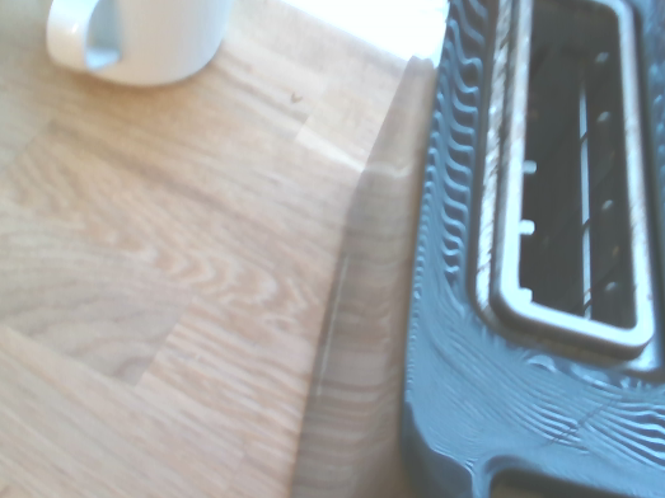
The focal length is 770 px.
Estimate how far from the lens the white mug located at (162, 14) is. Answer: 329 millimeters or so.
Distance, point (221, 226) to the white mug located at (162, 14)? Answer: The distance is about 93 millimeters.
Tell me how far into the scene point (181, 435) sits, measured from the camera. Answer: Point (181, 435) sits about 285 millimeters away.
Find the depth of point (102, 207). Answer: Close to 329 millimeters.
